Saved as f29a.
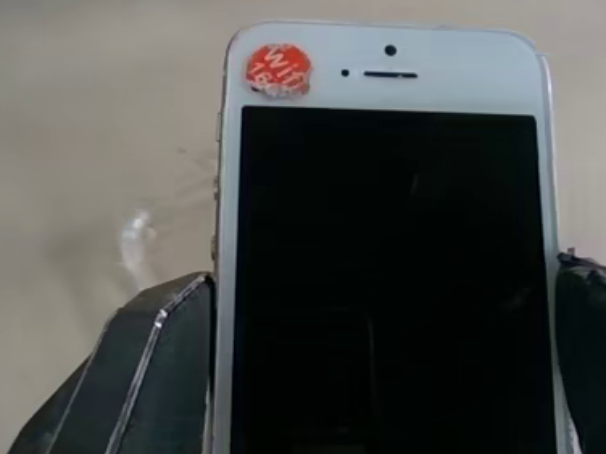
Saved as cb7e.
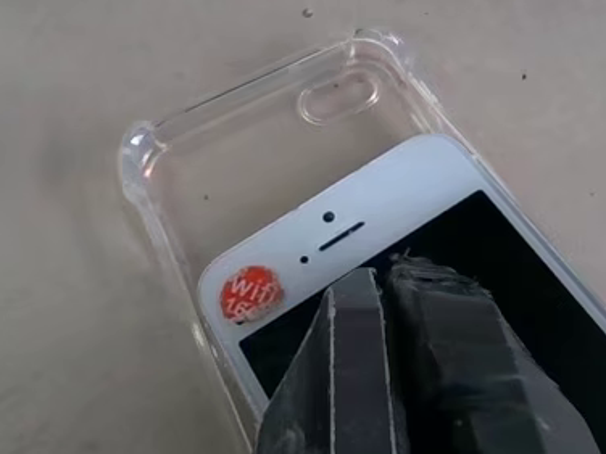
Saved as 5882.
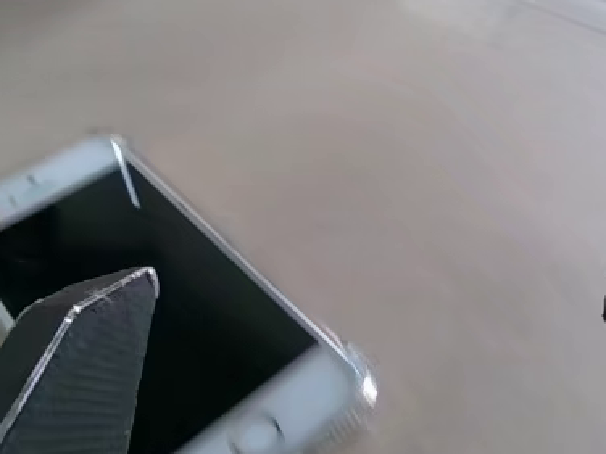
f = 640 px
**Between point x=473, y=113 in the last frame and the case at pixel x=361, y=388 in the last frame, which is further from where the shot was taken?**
point x=473, y=113 in the last frame

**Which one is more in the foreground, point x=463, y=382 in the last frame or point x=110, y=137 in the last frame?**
point x=463, y=382 in the last frame

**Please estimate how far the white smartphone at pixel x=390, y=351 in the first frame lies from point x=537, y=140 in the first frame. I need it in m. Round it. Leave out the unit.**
0.04

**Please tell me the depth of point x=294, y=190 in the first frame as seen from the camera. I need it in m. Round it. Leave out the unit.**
0.11

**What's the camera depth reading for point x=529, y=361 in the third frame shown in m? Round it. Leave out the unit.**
0.14

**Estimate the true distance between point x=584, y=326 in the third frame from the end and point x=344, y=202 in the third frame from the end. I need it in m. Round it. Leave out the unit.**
0.04

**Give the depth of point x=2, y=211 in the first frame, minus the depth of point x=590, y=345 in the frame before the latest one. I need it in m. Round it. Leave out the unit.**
0.08

